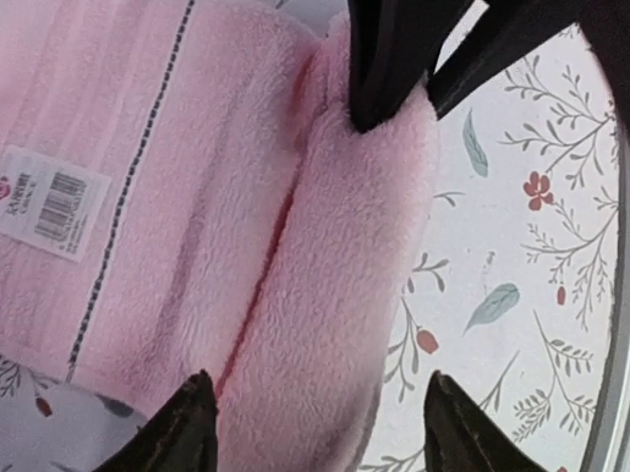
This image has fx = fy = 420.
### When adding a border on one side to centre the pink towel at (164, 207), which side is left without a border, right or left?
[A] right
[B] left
[A] right

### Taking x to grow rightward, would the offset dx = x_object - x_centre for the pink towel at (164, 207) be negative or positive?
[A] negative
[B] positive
[A] negative

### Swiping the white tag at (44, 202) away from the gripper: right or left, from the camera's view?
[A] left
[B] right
[A] left

